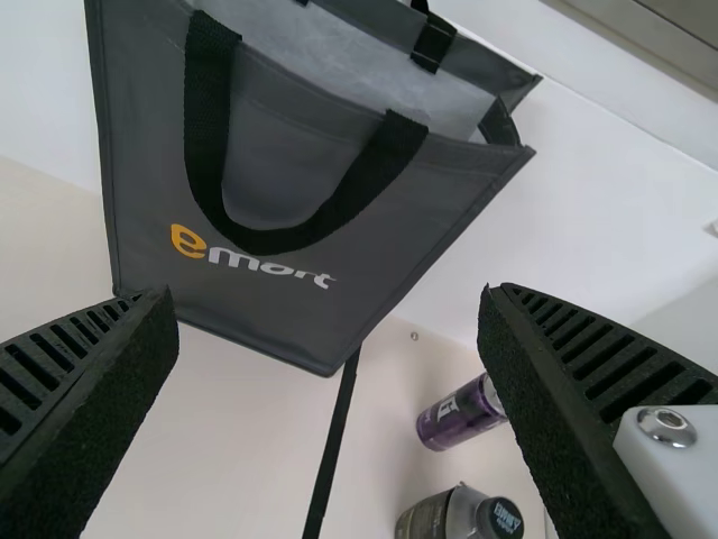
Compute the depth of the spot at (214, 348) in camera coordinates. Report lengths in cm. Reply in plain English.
The range from the camera to the spot at (214, 348) is 54.4 cm.
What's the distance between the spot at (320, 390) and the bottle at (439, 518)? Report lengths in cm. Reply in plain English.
The actual distance between the spot at (320, 390) and the bottle at (439, 518) is close to 20.8 cm.
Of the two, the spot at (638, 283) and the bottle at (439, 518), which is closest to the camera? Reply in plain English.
Of the spot at (638, 283) and the bottle at (439, 518), the one in front from the camera's view is the bottle at (439, 518).
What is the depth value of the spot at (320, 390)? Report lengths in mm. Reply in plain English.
From the lens, the spot at (320, 390) is about 567 mm away.
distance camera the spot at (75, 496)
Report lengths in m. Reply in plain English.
The distance between the lens and the spot at (75, 496) is 0.070 m.
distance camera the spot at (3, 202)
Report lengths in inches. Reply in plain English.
The z-distance from the camera to the spot at (3, 202) is 21.4 in.
